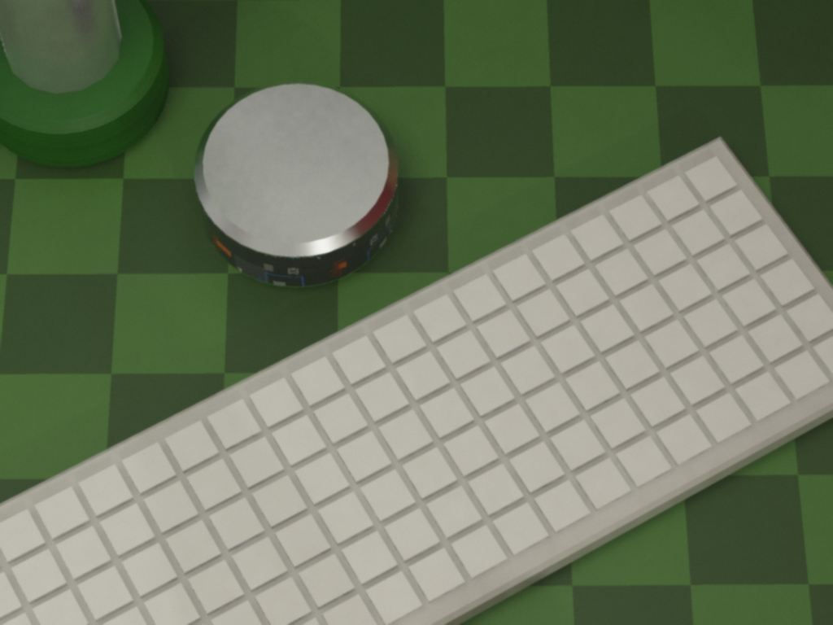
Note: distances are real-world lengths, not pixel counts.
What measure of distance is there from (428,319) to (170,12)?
200 mm

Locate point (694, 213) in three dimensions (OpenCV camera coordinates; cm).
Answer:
(11.7, -4.2, 90.7)

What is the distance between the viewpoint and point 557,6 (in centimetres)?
97.1

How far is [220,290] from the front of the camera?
905 millimetres

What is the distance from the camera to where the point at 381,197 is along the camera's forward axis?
2.908ft

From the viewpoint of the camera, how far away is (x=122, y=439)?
87.3cm

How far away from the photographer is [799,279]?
89.0cm

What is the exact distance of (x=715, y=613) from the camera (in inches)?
33.14

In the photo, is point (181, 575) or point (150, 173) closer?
point (181, 575)

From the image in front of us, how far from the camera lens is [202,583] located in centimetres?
82.8

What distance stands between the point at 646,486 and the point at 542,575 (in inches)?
2.14

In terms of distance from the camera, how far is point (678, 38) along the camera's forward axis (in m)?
0.96

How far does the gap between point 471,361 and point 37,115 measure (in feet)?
0.69

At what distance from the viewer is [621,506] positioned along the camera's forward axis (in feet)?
2.78

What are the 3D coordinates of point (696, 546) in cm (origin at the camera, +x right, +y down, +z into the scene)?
(11.1, 9.3, 85.4)

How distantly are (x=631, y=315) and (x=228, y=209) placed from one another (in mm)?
171

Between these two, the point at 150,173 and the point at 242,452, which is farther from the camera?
the point at 150,173

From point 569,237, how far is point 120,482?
213 mm

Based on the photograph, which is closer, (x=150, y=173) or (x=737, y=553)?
(x=737, y=553)

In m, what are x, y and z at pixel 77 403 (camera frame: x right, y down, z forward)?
(-0.139, 0.037, 0.880)
